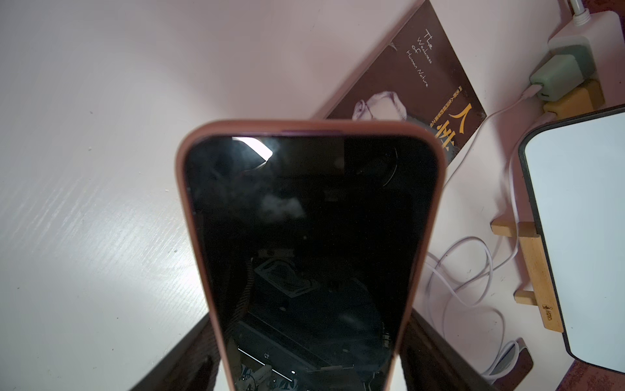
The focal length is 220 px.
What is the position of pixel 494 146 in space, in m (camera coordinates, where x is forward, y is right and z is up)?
(0.299, 0.252, 0.061)

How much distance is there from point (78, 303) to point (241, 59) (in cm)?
23.6

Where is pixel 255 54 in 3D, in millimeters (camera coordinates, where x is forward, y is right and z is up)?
(190, -48, 113)

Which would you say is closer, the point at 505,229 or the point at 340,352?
the point at 340,352

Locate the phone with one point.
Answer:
(311, 236)

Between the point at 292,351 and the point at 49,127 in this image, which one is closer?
the point at 292,351

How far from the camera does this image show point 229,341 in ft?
0.28

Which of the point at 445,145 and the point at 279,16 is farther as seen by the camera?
the point at 445,145

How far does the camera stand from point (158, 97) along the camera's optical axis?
0.572 feet

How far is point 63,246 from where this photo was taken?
0.17 metres

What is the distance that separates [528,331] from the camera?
41.7cm

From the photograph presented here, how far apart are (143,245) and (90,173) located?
0.215 ft

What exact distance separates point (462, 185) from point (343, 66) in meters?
0.22

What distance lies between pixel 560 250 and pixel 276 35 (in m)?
0.41

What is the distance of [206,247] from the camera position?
6.8 centimetres

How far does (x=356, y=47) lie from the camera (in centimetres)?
21.5

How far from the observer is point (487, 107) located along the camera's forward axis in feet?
0.93

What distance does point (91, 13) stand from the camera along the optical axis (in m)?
0.15
